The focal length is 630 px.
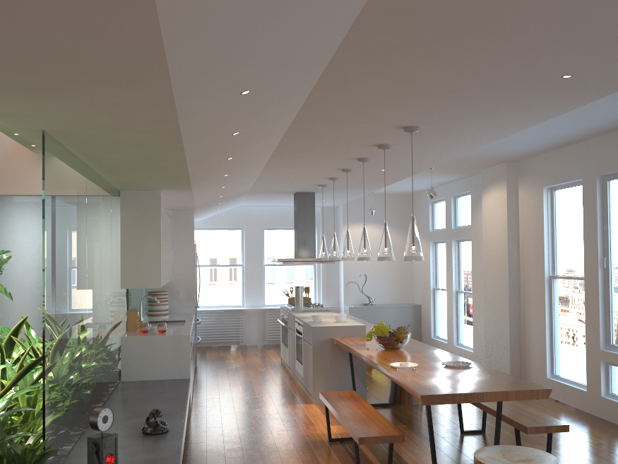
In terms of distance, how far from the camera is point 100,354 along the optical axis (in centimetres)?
506

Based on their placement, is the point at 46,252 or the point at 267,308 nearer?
the point at 46,252

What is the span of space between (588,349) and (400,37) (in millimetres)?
4624

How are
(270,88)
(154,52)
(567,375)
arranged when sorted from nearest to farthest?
(154,52)
(270,88)
(567,375)

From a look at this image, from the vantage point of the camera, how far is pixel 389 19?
256 centimetres

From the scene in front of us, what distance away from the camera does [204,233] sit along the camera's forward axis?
11544mm

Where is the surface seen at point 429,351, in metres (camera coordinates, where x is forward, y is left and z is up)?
(5.67, -1.09, -1.09)

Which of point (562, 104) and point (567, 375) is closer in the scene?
point (562, 104)

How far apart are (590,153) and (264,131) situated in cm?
354

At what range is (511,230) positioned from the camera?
299 inches

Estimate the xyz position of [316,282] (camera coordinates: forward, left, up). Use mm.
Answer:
(11773, -133, -951)

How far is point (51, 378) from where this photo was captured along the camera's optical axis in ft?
11.4

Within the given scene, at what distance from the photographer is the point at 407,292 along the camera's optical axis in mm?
11409

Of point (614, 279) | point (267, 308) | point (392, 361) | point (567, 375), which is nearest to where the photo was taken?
point (392, 361)

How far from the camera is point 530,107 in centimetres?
407

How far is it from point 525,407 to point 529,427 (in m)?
0.60

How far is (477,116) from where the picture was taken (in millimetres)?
4320

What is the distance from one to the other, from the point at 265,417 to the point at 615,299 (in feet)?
11.6

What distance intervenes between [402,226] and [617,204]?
225 inches

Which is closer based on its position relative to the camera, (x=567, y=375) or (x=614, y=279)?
(x=614, y=279)

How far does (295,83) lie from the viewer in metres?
3.31

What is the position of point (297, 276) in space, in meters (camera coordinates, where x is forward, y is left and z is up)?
(11.75, 0.21, -0.84)

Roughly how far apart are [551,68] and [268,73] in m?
1.48
